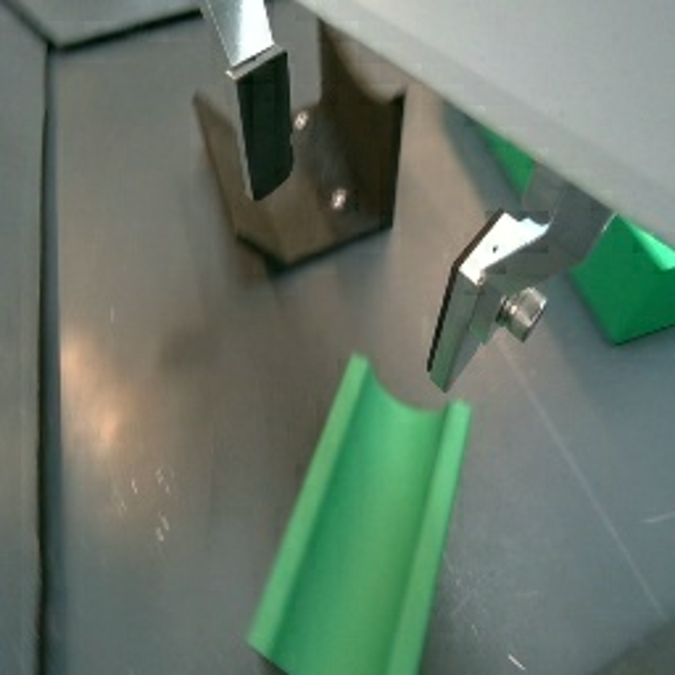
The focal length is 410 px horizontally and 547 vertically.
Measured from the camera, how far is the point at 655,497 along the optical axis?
0.197 metres

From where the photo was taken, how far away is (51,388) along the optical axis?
0.767ft

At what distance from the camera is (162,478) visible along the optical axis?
209 millimetres

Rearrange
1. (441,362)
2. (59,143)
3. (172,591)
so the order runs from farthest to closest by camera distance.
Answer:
(59,143) > (172,591) > (441,362)

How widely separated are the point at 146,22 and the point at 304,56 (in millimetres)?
168

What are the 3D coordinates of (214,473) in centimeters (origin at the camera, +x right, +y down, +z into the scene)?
(-5.9, 5.2, 20.9)

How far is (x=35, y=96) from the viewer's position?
0.349 m

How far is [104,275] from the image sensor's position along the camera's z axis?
0.271m

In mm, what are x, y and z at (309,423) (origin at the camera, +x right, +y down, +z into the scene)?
(-11, 34, 220)

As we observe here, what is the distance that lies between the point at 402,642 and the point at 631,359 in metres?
0.184

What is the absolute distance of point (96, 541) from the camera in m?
0.196

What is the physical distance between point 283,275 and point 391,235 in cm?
7.6

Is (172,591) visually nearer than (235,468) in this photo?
Yes

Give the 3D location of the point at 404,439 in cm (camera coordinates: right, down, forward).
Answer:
(3.5, 3.6, 19.3)

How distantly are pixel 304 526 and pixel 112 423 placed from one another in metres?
0.127

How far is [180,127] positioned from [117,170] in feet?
0.188

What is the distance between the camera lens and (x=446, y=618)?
0.581 feet

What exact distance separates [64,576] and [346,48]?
279 millimetres

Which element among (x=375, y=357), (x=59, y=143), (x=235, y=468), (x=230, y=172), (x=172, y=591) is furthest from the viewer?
(x=59, y=143)

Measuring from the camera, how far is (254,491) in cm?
20.5

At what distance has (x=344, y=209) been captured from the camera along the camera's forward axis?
280 millimetres

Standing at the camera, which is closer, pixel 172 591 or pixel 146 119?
pixel 172 591

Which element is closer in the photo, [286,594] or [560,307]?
[286,594]
